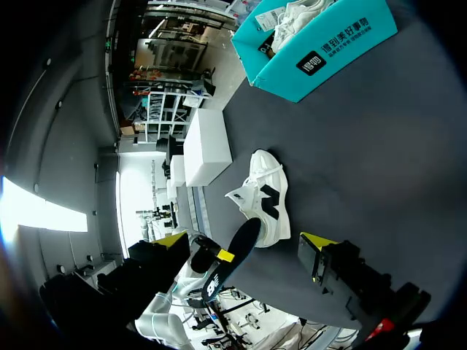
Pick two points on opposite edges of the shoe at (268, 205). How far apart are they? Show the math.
Physical span ≈ 21.3 cm
Edges: (249, 174), (288, 238)
Span in the image = √((288 − 249)² + (238 − 174)²) = 75 px
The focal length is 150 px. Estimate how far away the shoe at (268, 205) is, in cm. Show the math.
Depth = focal length × physical span ÷ span in the image = 150 × 21.3 ÷ 75 = 42.6 cm
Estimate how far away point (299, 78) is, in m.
0.275
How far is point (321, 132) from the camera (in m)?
0.320
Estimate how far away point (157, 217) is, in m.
1.607
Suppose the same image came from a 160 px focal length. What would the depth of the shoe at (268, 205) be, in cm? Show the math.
Depth = focal length × physical span ÷ span in the image = 160 × 21.3 ÷ 75 = 45.4 cm
